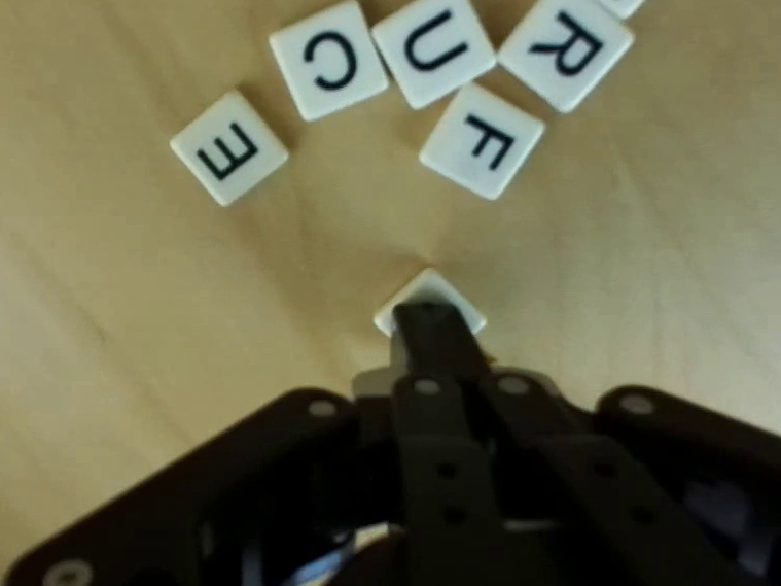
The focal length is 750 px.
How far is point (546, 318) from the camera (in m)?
0.172
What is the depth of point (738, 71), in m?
0.147
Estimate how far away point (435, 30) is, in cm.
14.4
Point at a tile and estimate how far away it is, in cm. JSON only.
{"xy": [434, 44], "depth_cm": 14.5}
